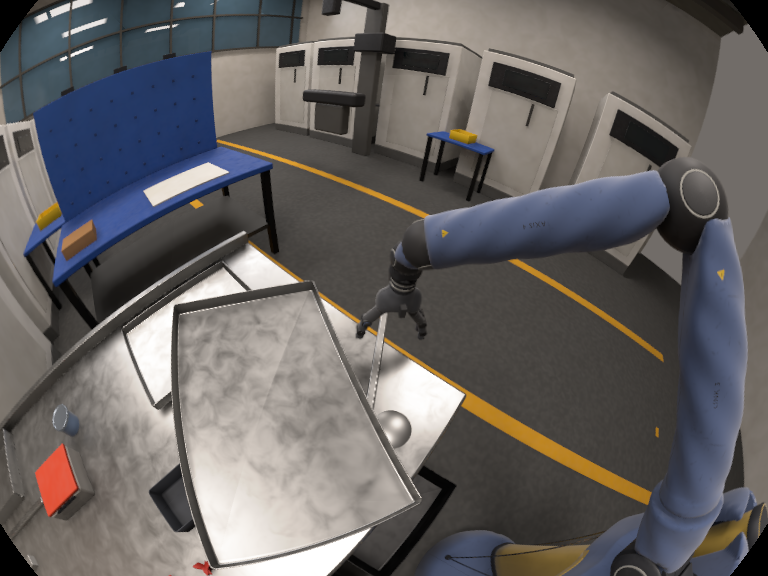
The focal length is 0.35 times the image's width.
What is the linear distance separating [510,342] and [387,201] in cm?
223.3

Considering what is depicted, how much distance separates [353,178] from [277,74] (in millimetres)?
4349

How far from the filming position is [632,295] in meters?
2.68

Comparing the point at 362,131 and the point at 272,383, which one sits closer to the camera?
the point at 272,383

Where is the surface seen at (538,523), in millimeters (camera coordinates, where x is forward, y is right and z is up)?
(957, 889, -1356)

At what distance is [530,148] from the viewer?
3.09 m

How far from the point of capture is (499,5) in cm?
281.7

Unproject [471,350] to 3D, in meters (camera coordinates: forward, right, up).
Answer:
(1.835, 0.624, -0.446)

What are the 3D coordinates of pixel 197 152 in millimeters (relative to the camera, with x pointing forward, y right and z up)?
(1923, -1768, 1285)

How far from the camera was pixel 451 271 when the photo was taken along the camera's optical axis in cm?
244.1

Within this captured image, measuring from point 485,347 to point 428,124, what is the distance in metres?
3.69

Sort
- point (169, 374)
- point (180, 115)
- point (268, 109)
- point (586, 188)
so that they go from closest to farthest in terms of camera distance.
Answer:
point (586, 188) < point (169, 374) < point (180, 115) < point (268, 109)

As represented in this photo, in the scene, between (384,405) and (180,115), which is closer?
(384,405)

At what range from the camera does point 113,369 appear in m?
0.54

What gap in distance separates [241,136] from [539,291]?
23.216ft

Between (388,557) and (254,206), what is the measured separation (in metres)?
3.40

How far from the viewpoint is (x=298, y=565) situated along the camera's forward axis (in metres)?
0.34

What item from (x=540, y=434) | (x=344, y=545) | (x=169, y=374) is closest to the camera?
(x=344, y=545)

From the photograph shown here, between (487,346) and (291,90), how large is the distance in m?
6.55

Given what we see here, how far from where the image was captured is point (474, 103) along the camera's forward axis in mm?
3195

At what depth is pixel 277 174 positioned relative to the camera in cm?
364.4

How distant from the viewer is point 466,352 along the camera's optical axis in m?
1.82

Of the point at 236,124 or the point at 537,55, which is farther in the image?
the point at 236,124
